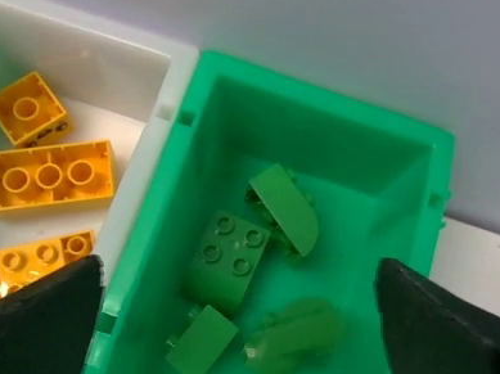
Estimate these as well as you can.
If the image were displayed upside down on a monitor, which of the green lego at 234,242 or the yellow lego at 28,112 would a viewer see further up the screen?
the green lego
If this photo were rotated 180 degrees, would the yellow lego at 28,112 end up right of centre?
yes
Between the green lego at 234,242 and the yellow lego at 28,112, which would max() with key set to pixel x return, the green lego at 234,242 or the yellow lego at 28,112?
the green lego
